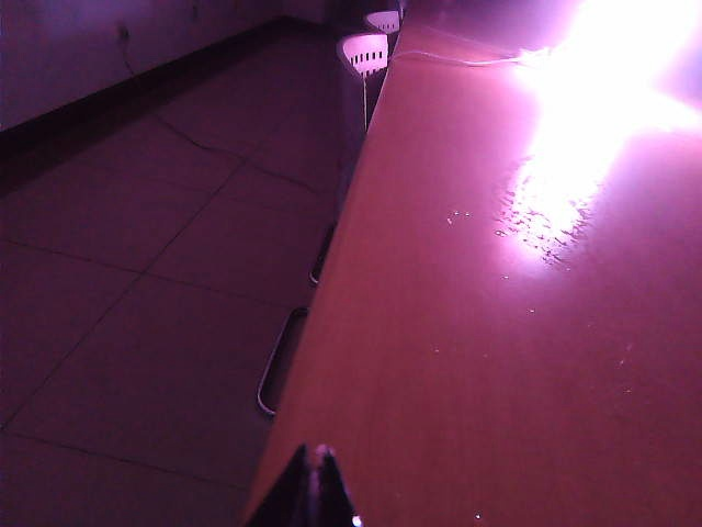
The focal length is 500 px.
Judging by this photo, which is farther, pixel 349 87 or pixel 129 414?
pixel 129 414

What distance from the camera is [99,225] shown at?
1.80m

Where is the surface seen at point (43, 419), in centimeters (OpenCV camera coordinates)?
(-71.4, 34.9, 112.6)

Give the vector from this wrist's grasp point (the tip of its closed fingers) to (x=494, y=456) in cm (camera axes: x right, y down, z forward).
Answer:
(8.2, 6.6, 17.8)

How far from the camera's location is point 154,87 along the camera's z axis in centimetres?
316.7

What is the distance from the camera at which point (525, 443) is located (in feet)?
0.93

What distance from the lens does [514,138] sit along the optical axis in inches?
31.46

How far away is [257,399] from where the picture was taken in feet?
4.19

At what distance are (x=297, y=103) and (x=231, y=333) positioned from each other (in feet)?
7.79

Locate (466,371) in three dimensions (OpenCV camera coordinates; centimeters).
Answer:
(7.0, 7.0, 32.6)

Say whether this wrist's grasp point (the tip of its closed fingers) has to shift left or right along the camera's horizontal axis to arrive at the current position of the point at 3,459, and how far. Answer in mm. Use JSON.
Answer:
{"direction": "left", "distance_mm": 731}

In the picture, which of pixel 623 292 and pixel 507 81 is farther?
pixel 507 81

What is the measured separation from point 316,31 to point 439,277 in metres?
5.35

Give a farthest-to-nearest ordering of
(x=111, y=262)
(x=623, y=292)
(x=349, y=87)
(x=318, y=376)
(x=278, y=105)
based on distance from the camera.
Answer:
(x=278, y=105), (x=111, y=262), (x=349, y=87), (x=623, y=292), (x=318, y=376)

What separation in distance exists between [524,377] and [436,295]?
3.69 inches

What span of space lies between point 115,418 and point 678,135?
1384 mm

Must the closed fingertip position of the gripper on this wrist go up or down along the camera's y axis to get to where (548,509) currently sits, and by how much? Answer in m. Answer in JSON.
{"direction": "down", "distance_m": 0.085}

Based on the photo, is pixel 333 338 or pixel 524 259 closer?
pixel 333 338

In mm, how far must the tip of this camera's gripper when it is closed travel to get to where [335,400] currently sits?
195

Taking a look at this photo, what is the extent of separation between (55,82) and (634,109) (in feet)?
8.13

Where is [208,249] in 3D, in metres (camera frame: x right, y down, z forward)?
(-0.544, -0.054, 1.792)

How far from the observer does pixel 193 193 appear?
2121 millimetres

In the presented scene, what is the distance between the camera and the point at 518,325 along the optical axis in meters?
0.38

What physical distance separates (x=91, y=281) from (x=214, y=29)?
2.97 metres

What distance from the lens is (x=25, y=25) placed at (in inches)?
84.70

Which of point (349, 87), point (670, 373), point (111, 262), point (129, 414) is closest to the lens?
point (670, 373)

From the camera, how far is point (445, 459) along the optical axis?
0.870 ft
